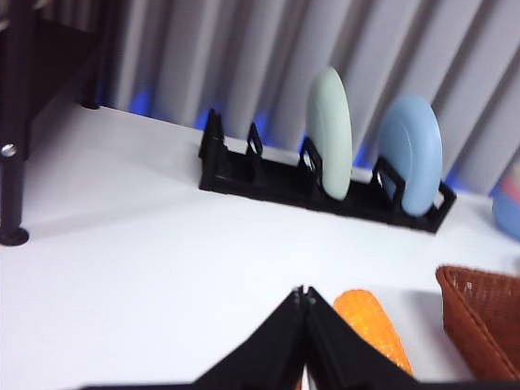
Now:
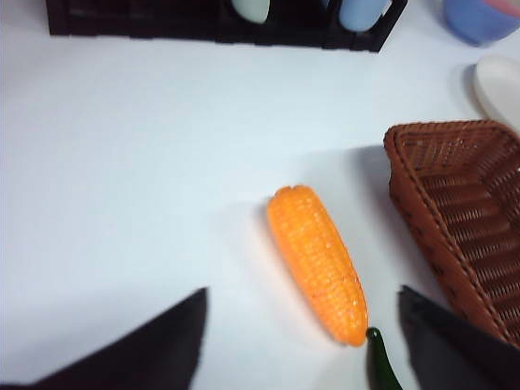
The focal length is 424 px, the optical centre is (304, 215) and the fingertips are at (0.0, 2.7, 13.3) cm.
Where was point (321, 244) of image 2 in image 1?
[376, 328]
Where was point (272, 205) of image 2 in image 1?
[338, 300]
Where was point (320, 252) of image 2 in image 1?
[375, 333]
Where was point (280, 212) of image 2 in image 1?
[344, 304]
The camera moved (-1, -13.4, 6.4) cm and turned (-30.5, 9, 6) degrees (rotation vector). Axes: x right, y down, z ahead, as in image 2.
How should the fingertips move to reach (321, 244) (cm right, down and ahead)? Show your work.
Match in image 1: (376, 328)
Lens distortion: small
Corrected for the turn = (376, 328) rotated by (30.5, -9, -6) degrees = (307, 92)
Shift in y = 92 − 244 = -152 px
Pixels from centre = 92 − 215 = -123 px
Depth = (focal length × move down − pixels from centre × move ahead) ÷ shift = (424 × (-13.4) − (-123) × 6.4) ÷ (-152) = (-5681.6 − (-787.2)) ÷ (-152) = -4894.4 ÷ (-152) = 32.2 cm
Right of the camera = (x − centre x) × depth ÷ focal length = (321 − 304) × 32.2 ÷ 424 = 1.3 cm
Down from the camera = (y − centre y) × depth ÷ focal length = (244 − 215) × 32.2 ÷ 424 = 2.2 cm
Offset = (right, down, depth) − fingertips = (1.3, 2.2, 32.2) − (0.0, 2.7, 13.3) = (1.3, -0.5, 18.9) cm
Between the fingers? no
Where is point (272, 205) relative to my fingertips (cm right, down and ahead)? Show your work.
Match in image 1: (338, 300)
Lens distortion: small
Corrected for the turn = (338, 300) rotated by (30.5, -9, -6) degrees = (266, 67)
Shift in y = 67 − 205 = -138 px
Pixels from centre = 67 − 215 = -148 px
Depth = (focal length × move down − pixels from centre × move ahead) ÷ shift = (424 × (-13.4) − (-148) × 6.4) ÷ (-138) = (-5681.6 − (-947.2)) ÷ (-138) = -4734.4 ÷ (-138) = 34.3 cm
Right of the camera = (x − centre x) × depth ÷ focal length = (272 − 304) × 34.3 ÷ 424 = -2.6 cm
Down from the camera = (y − centre y) × depth ÷ focal length = (205 − 215) × 34.3 ÷ 424 = -0.8 cm
Offset = (right, down, depth) − fingertips = (-2.6, -0.8, 34.3) − (0.0, 2.7, 13.3) = (-2.6, -3.5, 21.0) cm
Between the fingers? no
